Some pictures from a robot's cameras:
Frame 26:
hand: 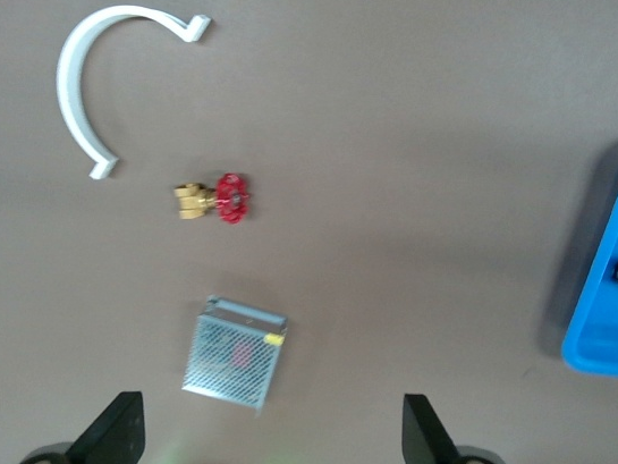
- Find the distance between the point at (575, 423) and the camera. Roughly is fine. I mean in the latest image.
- 56 centimeters
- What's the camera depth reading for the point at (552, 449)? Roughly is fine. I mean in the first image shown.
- 58 centimeters
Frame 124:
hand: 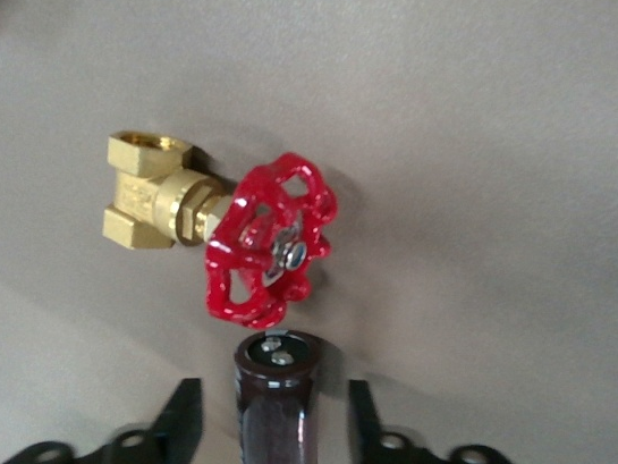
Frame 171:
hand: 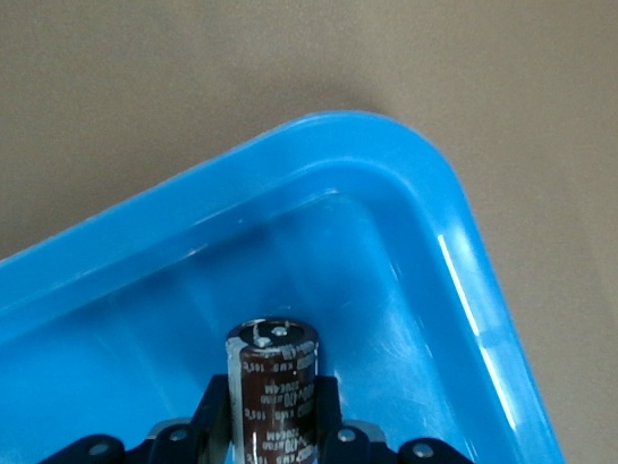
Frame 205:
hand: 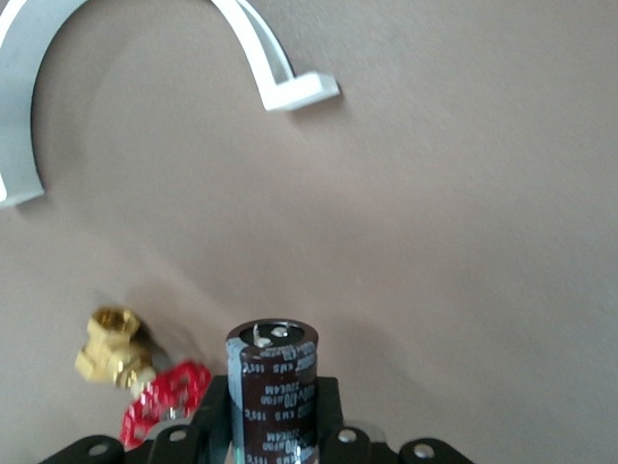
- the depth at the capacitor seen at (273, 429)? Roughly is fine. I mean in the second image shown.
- 14 centimeters
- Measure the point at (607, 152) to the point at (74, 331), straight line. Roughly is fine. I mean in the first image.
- 65 centimeters
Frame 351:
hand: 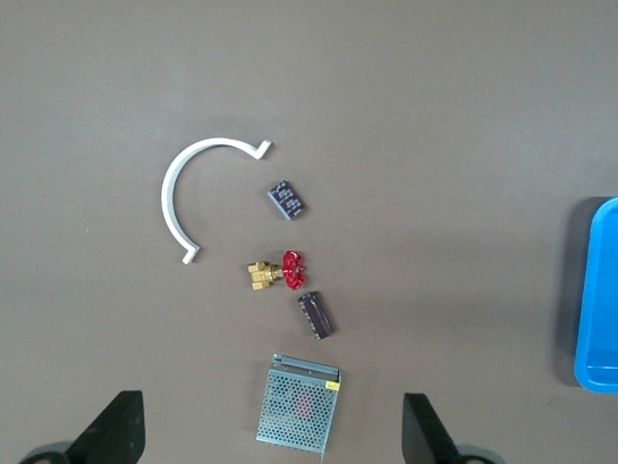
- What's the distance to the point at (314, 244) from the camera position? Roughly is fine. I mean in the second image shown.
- 13 centimeters
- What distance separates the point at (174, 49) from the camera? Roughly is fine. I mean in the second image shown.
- 14 centimeters
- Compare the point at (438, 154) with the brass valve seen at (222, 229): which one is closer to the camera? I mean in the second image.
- the brass valve seen at (222, 229)
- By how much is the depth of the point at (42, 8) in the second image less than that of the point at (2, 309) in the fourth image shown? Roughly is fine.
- 12 centimeters
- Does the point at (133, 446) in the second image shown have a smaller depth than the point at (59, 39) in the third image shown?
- yes
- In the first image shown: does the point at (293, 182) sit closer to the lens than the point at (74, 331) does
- yes
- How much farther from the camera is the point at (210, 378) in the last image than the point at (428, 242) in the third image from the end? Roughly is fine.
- 51 centimeters
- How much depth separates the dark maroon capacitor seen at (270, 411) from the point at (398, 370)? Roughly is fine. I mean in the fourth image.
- 8 centimeters
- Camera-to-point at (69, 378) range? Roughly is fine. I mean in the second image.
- 20 centimeters
